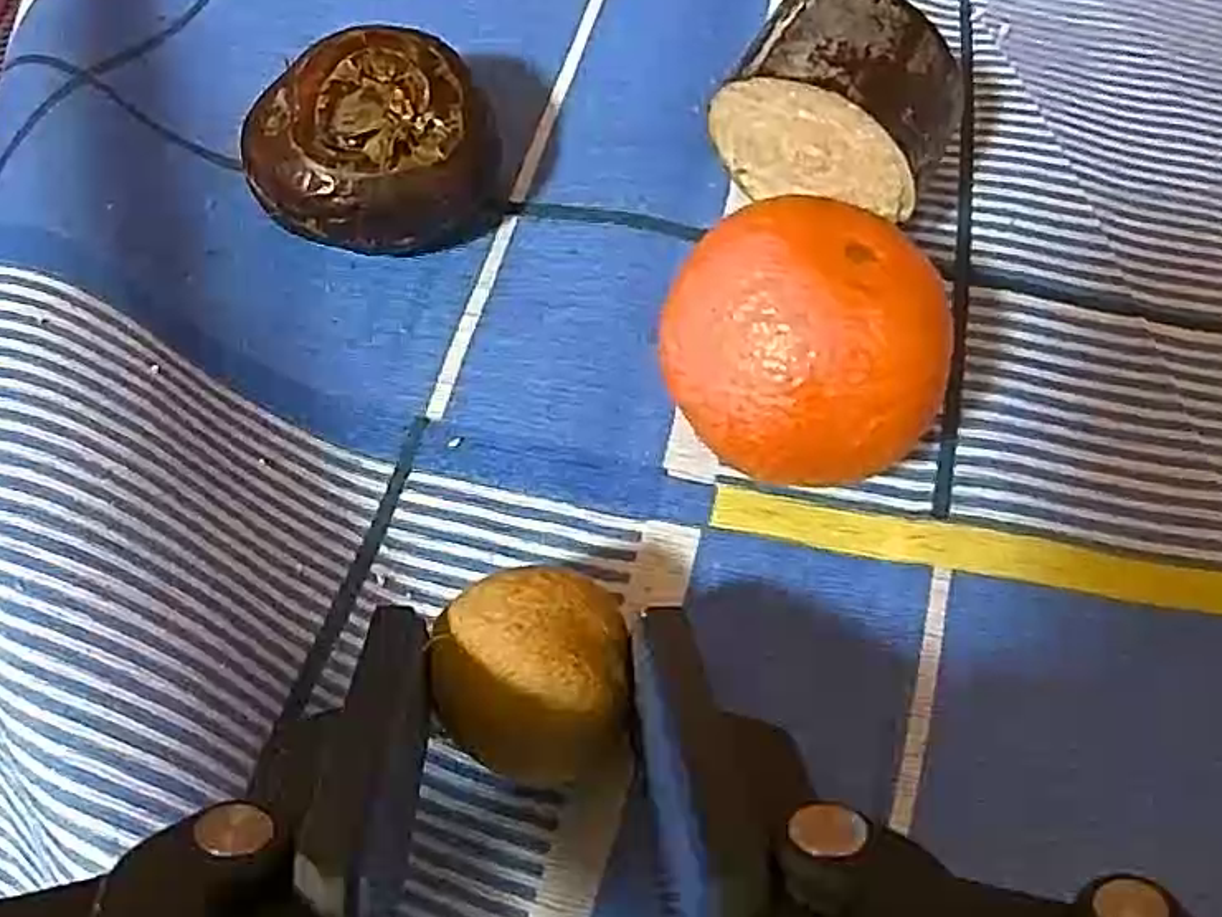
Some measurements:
Input: In the image, going from the small tan round fruit at [525, 646] to the big orange at [800, 326], is the direction up or down?
A. up
B. down
Output: A
Input: Which way along the image's horizontal axis does the big orange at [800, 326] need to go to meet the small tan round fruit at [525, 646]? Pick left or right.
A. left
B. right
Output: A
Input: is the big orange at [800, 326] narrow enough for a gripper opening of 4.8 cm?
A. Yes
B. No
Output: A
